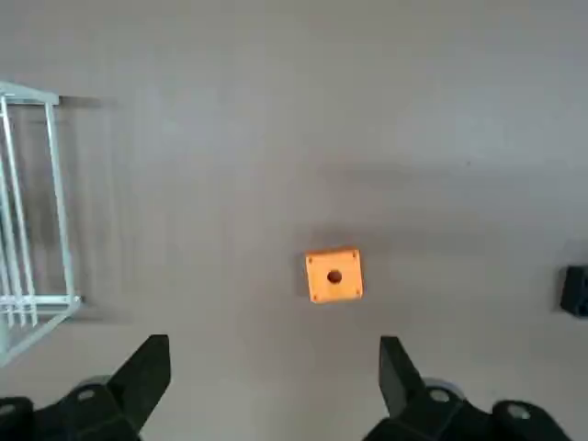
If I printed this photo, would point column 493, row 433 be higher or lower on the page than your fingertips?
lower
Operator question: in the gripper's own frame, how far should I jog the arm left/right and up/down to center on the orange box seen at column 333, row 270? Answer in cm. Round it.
6 right and 6 down
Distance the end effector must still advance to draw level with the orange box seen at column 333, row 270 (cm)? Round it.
36
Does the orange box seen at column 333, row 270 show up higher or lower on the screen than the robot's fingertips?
higher
